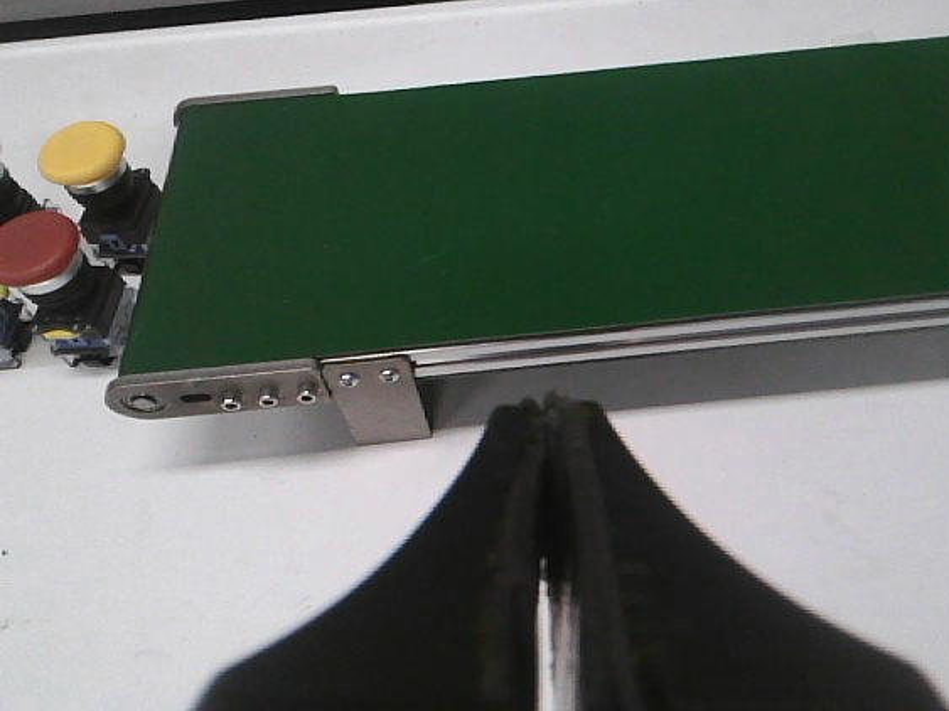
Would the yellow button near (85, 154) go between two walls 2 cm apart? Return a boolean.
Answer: false
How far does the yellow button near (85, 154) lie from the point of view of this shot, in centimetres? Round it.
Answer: 38 cm
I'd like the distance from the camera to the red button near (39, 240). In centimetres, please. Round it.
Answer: 35 cm
